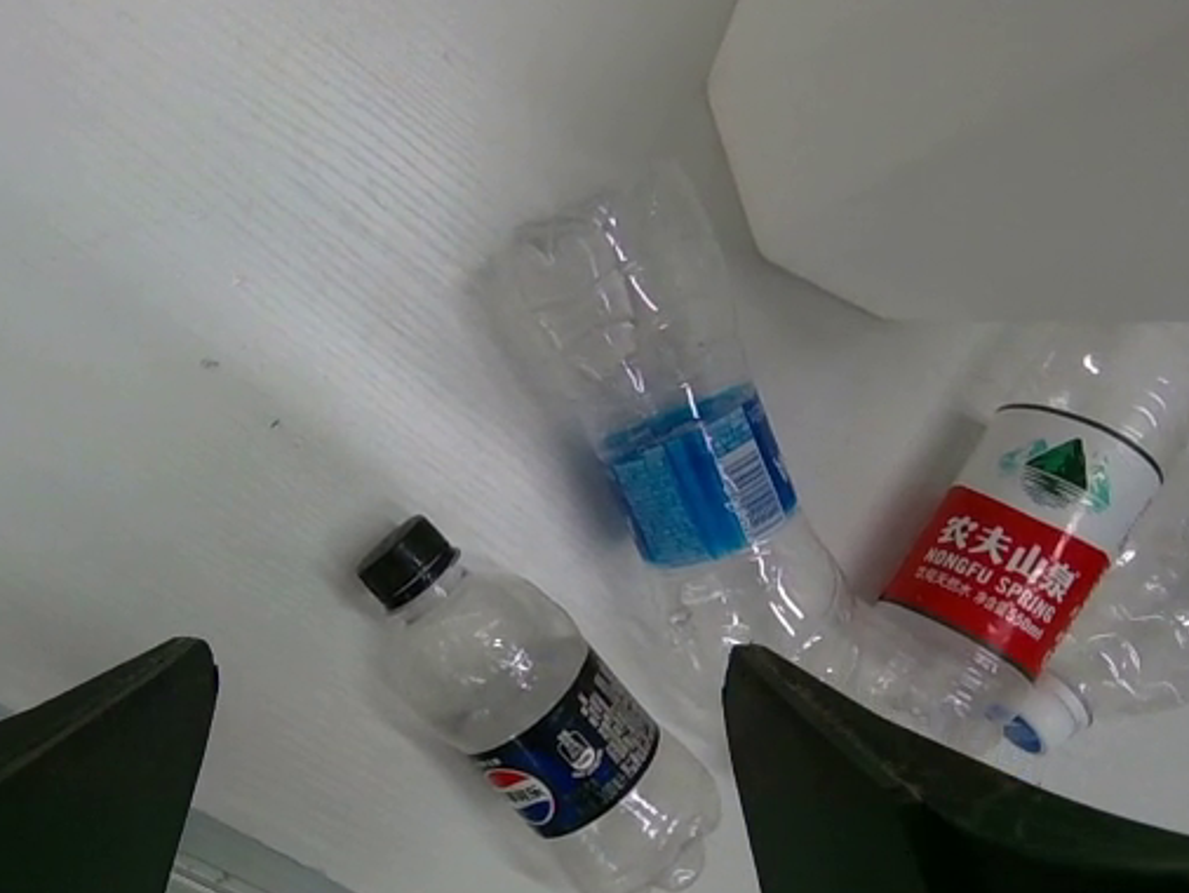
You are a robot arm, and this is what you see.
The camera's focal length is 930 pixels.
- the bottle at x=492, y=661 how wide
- 5.4 cm
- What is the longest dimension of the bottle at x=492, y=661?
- 15.8 cm
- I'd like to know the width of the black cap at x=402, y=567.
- 2.8 cm
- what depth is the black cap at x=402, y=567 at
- 29.6 cm
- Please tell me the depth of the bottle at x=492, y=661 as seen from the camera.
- 29.9 cm
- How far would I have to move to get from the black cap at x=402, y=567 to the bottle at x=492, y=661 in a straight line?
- 4.2 cm
